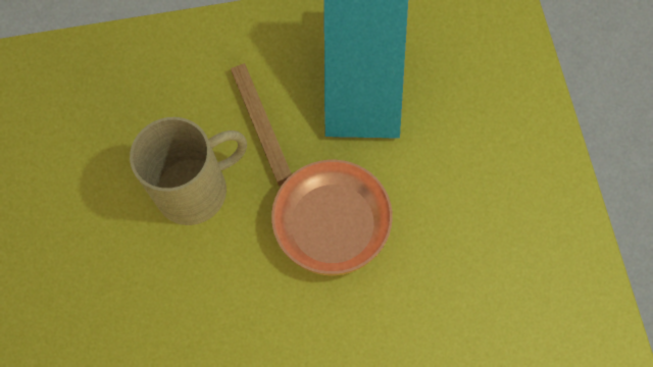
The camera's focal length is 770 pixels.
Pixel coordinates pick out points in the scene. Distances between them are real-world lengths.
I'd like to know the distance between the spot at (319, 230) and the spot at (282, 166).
83 mm.

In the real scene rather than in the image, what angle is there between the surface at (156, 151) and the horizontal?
90 deg.

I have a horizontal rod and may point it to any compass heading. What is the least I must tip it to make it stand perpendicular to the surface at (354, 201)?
90 deg.

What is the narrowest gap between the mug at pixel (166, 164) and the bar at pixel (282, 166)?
29 mm.

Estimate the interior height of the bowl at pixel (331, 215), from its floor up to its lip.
27 mm.

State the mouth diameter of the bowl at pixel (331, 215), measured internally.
120 mm.

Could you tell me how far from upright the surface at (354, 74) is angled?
33 deg.

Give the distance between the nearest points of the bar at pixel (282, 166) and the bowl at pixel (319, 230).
10 mm.

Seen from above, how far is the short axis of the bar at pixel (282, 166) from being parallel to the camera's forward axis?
68 deg.

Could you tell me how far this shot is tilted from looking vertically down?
21 deg.

